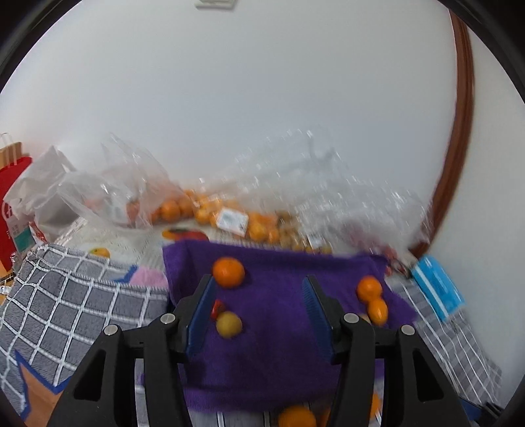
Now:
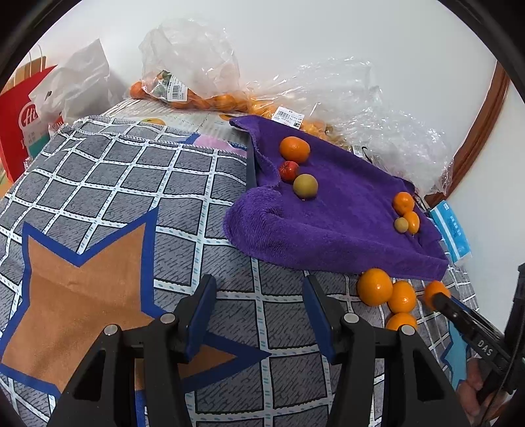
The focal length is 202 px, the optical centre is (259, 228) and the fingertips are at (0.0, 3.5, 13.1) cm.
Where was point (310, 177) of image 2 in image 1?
[232, 317]
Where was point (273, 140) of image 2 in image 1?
[205, 264]
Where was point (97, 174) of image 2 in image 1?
[57, 316]
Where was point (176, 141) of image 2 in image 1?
[115, 279]
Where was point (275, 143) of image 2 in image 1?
[207, 269]
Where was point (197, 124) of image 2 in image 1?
[138, 250]
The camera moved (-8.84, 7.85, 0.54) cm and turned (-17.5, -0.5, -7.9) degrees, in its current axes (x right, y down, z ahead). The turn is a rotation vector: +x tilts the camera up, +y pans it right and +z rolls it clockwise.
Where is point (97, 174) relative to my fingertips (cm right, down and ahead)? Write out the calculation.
Same point in image 1: (57, 316)
Lens distortion: too large to triangulate
Depth ≈ 14.1 cm
Right of the camera ≈ -15.4 cm
Down from the camera ≈ -5.2 cm
From the fingertips = (right, down, depth) - fingertips = (-15.4, -5.2, 14.1) - (0.0, 3.5, 13.1) = (-15.4, -8.7, 1.0) cm
Between the fingers? no
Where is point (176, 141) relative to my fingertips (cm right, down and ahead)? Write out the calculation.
Same point in image 1: (115, 279)
Lens distortion: too large to triangulate
Depth ≈ 20.9 cm
Right of the camera ≈ -9.9 cm
Down from the camera ≈ -10.3 cm
From the fingertips = (right, down, depth) - fingertips = (-9.9, -10.3, 20.9) - (0.0, 3.5, 13.1) = (-9.9, -13.8, 7.8) cm
Between the fingers? no
